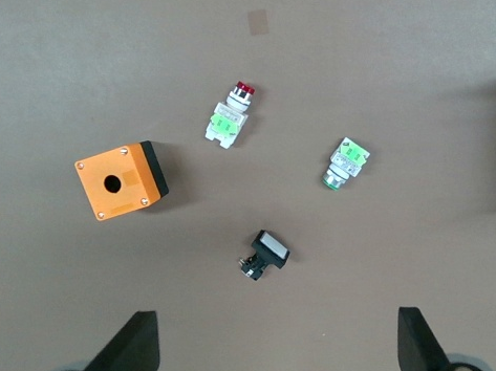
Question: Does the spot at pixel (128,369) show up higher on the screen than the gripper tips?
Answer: No.

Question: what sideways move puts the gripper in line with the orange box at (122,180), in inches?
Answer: Estimate: 8.3 in to the left.

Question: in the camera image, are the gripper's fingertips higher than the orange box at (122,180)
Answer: No.

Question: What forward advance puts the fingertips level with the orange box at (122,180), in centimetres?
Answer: Around 32.0 cm forward.

